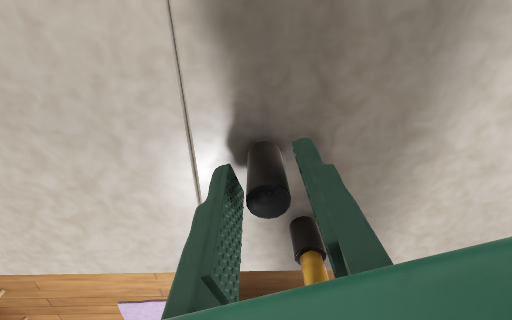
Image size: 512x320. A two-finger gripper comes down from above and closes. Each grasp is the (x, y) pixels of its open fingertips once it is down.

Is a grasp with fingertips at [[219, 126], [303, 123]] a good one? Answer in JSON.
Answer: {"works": false, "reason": "slips"}

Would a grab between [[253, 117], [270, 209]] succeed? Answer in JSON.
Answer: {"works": true}

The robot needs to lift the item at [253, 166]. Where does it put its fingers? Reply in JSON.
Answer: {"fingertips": [[227, 171], [303, 164]]}

